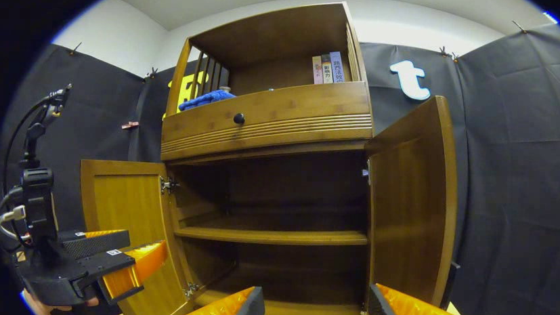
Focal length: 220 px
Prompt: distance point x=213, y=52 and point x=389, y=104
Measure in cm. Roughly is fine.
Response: 86

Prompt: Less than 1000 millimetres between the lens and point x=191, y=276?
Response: yes

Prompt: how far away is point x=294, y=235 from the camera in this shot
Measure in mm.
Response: 474

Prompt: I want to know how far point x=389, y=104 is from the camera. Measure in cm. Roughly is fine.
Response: 95

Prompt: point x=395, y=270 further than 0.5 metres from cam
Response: no

